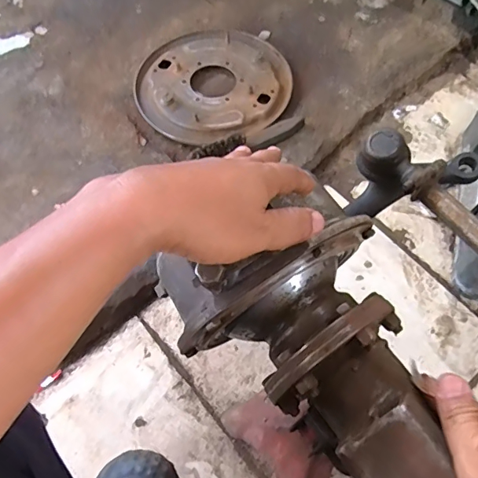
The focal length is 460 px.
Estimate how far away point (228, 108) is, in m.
0.894
